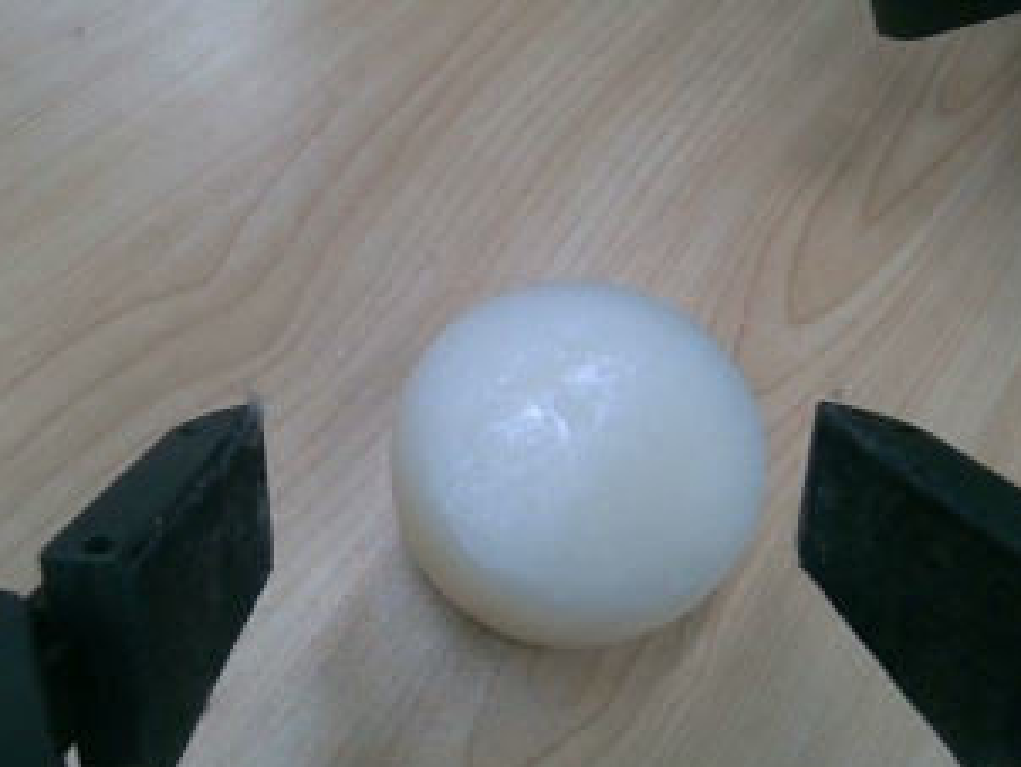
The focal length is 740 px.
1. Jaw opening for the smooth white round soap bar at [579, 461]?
0.063 m
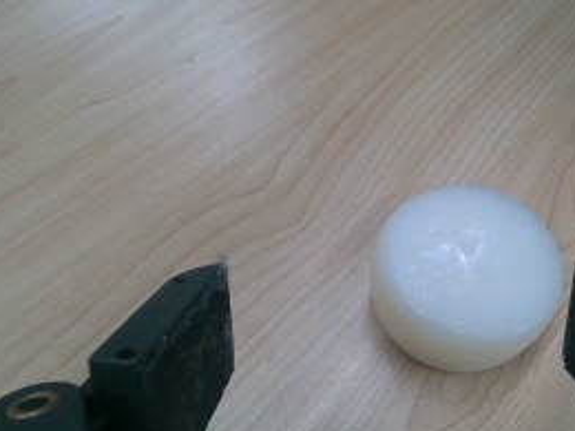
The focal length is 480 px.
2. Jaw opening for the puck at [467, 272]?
0.063 m
